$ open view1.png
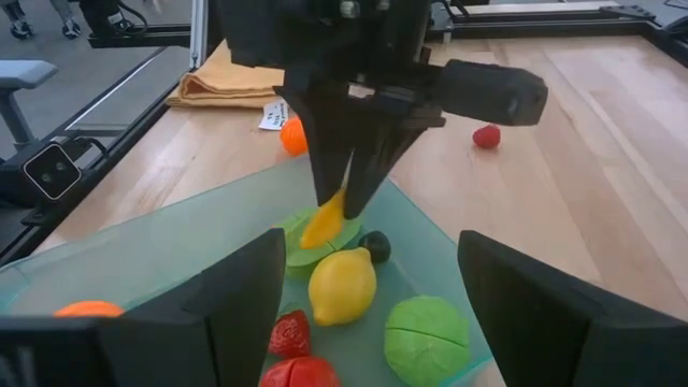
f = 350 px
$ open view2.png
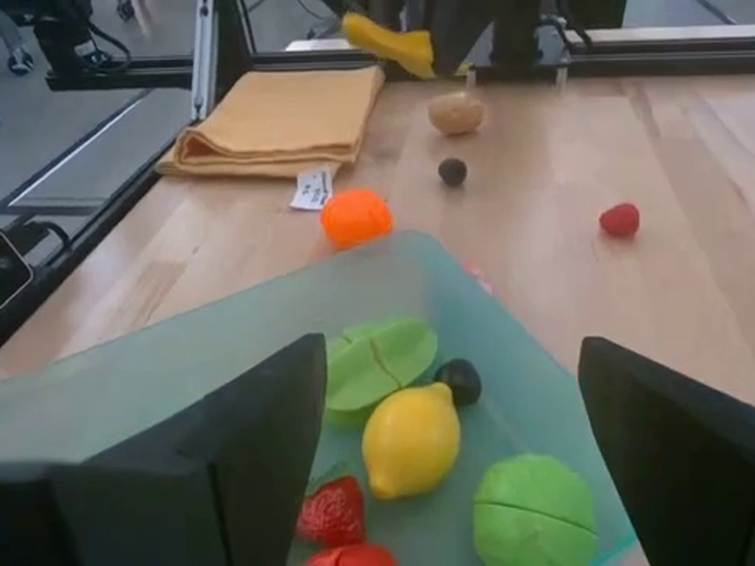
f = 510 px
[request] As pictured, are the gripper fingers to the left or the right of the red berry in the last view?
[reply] Left.
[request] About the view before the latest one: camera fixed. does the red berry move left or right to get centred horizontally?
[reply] Left.
